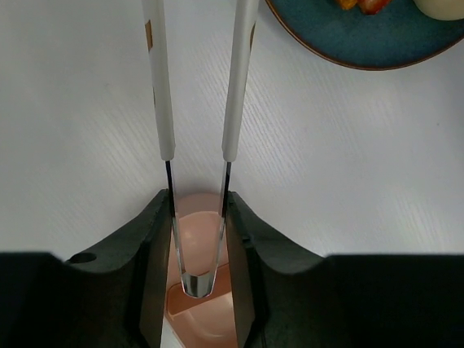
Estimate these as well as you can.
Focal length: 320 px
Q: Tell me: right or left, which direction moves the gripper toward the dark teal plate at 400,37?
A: right
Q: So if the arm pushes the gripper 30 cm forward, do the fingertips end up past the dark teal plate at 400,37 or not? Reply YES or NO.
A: YES
